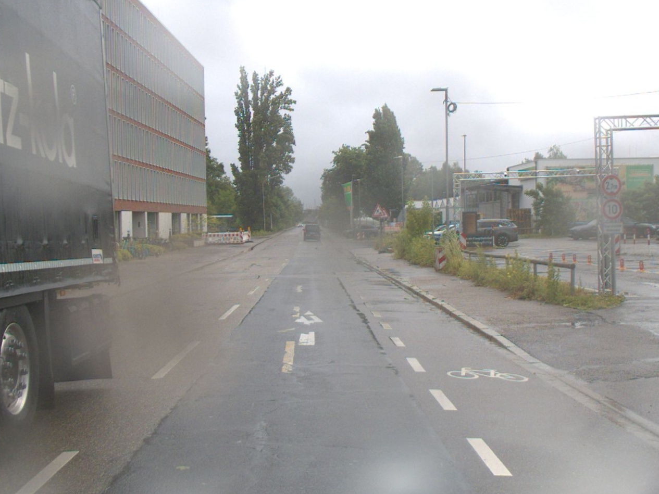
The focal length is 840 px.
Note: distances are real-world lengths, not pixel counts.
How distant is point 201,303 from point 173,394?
34.1 feet

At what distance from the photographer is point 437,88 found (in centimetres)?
3047

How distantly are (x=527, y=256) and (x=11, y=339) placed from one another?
15.3m

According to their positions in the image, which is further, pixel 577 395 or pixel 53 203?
pixel 577 395

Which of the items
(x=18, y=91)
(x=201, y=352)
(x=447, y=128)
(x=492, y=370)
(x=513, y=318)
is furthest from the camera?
(x=447, y=128)

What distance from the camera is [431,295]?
19463mm

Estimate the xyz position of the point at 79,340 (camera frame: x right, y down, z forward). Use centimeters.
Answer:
(-215, 76, 726)

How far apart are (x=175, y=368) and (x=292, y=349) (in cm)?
206

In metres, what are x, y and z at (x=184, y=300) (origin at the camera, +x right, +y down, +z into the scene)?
(-3.17, 1.11, 18.40)

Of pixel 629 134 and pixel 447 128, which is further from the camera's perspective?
pixel 447 128

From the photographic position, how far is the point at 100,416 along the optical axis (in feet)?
21.8

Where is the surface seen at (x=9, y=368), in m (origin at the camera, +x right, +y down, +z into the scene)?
(-2.04, 0.74, 5.37)

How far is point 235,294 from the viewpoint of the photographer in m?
19.4

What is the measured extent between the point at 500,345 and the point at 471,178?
2429cm

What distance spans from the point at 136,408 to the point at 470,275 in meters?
18.8

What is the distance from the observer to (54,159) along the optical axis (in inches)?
251

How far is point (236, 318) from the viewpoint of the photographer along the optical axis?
14.0 meters

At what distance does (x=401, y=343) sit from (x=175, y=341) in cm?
302

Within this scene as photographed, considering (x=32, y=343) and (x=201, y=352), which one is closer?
(x=32, y=343)

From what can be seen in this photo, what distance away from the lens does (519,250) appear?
2042 centimetres

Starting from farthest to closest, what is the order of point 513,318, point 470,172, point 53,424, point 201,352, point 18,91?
point 470,172 → point 513,318 → point 201,352 → point 53,424 → point 18,91

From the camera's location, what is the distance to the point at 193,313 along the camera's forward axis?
15.1 meters

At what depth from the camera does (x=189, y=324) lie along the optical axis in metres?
13.2
